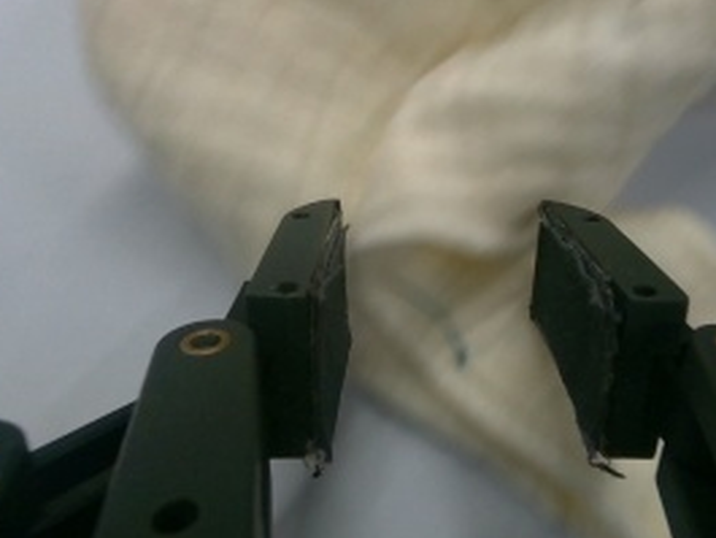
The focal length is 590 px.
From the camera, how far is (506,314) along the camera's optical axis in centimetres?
11.6

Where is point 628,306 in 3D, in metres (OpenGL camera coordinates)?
(0.035, -0.005, -0.074)

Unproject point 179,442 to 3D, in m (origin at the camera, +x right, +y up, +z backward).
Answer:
(-0.018, -0.017, -0.061)

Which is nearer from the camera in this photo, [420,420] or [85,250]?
[420,420]

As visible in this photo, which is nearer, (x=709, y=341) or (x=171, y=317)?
(x=709, y=341)

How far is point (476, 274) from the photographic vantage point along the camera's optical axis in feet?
0.378

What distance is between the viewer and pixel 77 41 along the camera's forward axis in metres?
0.170

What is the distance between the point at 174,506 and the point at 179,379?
18 mm

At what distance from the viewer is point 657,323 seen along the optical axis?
2.91 inches

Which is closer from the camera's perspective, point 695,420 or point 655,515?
point 695,420

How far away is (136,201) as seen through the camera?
0.145m

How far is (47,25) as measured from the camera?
172 mm

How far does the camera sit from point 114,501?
54 millimetres

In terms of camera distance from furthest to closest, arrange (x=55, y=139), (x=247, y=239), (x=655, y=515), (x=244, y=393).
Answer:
(x=55, y=139)
(x=247, y=239)
(x=655, y=515)
(x=244, y=393)

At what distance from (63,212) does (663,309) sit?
129 mm

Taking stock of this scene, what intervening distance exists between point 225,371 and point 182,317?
57 millimetres

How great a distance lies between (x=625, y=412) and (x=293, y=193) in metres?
0.077

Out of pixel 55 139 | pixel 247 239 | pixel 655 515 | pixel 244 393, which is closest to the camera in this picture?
pixel 244 393

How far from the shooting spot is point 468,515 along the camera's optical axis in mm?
109

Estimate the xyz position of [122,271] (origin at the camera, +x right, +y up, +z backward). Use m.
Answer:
(-0.052, -0.001, -0.135)

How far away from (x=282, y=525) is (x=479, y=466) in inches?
1.52

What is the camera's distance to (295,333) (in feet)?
0.259

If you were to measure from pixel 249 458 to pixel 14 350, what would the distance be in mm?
86
